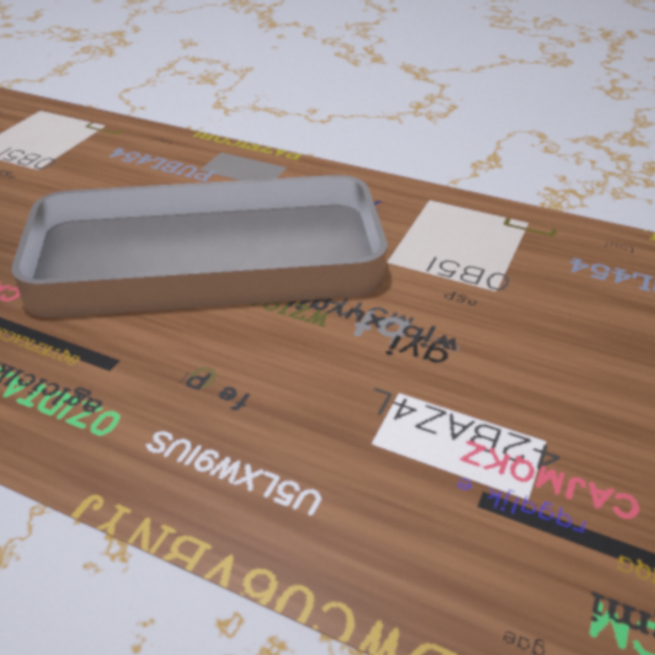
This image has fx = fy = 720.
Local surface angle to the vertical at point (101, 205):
0°
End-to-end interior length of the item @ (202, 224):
5.5 in
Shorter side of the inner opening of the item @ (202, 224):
2.5 in
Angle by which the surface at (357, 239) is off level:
0°
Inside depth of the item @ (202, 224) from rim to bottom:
0.5 in
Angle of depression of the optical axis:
40°
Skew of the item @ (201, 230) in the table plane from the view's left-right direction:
7°
